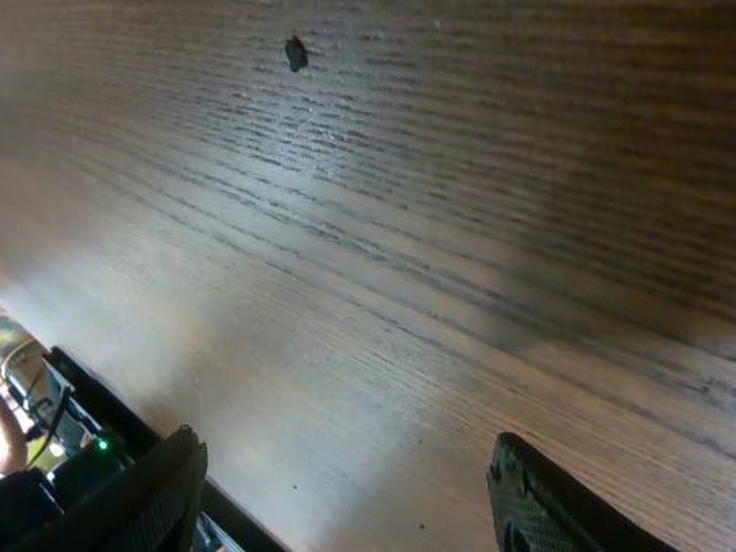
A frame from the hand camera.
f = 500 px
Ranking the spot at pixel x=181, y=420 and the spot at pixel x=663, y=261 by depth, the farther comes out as the spot at pixel x=181, y=420.
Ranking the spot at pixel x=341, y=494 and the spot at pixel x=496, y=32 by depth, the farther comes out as the spot at pixel x=341, y=494.
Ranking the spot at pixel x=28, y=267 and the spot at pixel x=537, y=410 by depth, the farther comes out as the spot at pixel x=28, y=267.
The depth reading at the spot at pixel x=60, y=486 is 47 centimeters.
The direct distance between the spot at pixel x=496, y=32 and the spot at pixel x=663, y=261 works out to 4 centimeters.
